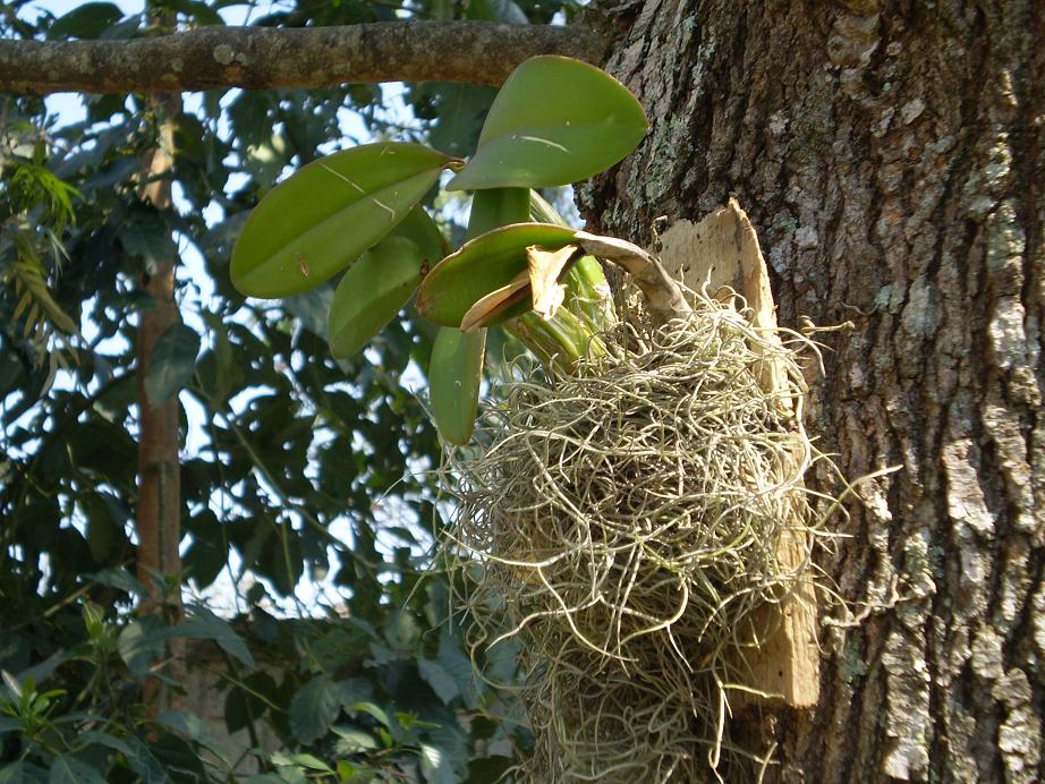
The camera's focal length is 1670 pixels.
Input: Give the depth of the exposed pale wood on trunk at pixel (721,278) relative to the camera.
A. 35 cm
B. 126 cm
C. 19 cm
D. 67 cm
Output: B. 126 cm
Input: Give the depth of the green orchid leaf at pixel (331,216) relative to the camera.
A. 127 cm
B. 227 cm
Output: A. 127 cm
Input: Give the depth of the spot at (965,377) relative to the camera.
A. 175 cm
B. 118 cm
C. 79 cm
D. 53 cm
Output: B. 118 cm
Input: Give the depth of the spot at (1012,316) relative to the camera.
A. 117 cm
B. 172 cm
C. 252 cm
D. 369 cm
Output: A. 117 cm
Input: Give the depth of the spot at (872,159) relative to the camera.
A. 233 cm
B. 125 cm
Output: B. 125 cm
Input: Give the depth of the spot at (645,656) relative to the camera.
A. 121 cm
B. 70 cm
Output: A. 121 cm
